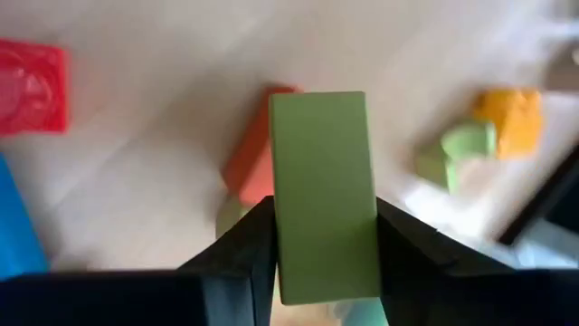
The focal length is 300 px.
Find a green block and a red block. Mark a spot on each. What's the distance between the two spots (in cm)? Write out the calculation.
Green block: at (327, 213), depth ≈ 8.5 cm
Red block: at (33, 72), depth ≈ 9.4 cm
Difference in the image plane ≈ 10.3 cm
Depth difference = 9.4 − 8.5 = 0.9 cm
Distance = √(difference in the image plane² + depth difference²) = √(10.3² + 0.9²) = 10.3 cm
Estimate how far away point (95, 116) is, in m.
0.128
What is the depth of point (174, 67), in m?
0.137
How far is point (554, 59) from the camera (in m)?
0.308
